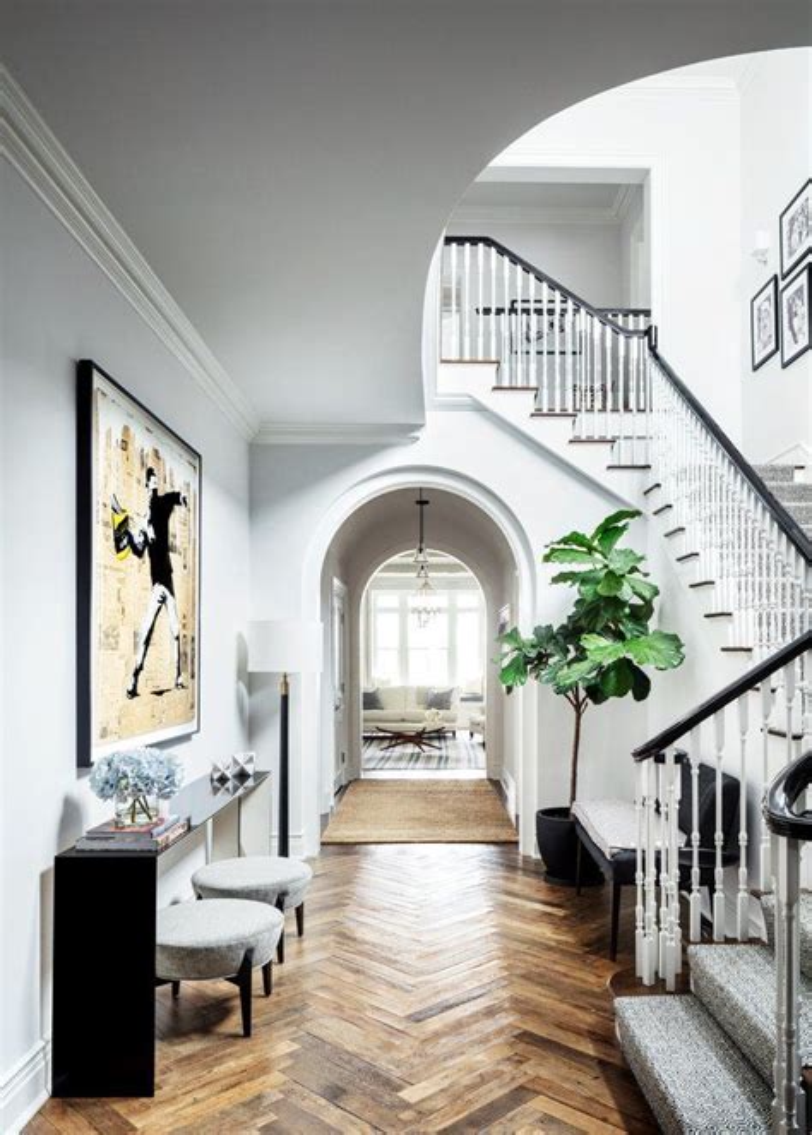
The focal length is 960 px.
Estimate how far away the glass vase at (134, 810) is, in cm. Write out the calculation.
Opposite edges: (114, 812), (161, 812)
True size ≈ 15.3 cm
Apparent size = 161 − 114 = 47 px
Distance = focal length × true size ÷ apparent size = 960 × 15.3 ÷ 47 = 312.5 cm
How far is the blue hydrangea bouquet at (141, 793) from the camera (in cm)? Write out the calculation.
Opposite edges: (89, 785), (180, 785)
True size ≈ 30.0 cm
Apparent size = 180 − 89 = 91 px
Distance = focal length × true size ÷ apparent size = 960 × 30.0 ÷ 91 = 316.5 cm
